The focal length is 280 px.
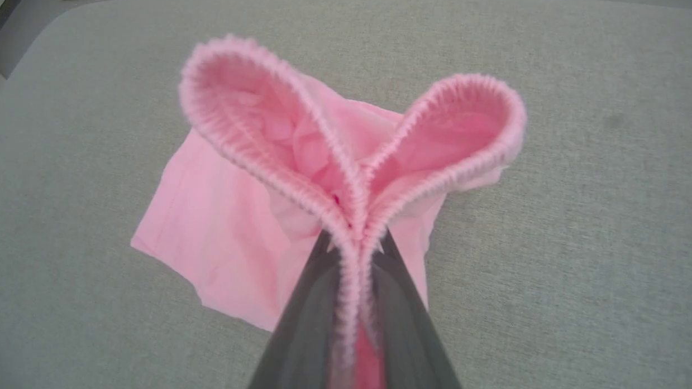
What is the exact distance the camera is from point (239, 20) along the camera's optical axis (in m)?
0.31

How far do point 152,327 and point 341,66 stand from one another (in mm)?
276

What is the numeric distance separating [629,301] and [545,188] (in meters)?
0.08

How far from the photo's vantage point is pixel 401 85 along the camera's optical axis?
23.6 centimetres

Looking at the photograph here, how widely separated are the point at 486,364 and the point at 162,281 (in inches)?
9.73

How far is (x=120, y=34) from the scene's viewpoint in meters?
0.35

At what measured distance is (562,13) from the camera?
23.6 centimetres

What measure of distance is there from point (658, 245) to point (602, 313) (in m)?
0.06

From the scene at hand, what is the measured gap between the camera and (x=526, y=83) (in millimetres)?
216

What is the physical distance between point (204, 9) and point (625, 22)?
17.07 inches

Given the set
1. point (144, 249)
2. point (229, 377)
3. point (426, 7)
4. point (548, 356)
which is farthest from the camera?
point (426, 7)

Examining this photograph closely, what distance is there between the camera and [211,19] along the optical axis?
0.32m

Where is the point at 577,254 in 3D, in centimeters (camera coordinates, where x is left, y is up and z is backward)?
(-14.8, -3.9, -17.3)

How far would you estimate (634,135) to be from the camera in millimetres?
189

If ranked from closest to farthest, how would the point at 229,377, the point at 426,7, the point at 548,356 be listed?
the point at 548,356, the point at 229,377, the point at 426,7

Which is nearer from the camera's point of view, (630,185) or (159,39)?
(630,185)

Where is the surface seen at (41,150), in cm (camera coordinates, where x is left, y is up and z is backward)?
(35.6, 5.1, -30.6)

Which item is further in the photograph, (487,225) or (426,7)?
(426,7)

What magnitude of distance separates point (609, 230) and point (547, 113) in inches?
3.64

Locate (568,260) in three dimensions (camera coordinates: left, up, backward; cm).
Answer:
(-14.2, -4.2, -17.3)

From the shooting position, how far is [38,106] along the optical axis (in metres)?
0.34

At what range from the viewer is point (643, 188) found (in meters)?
0.18

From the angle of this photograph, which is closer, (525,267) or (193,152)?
(525,267)
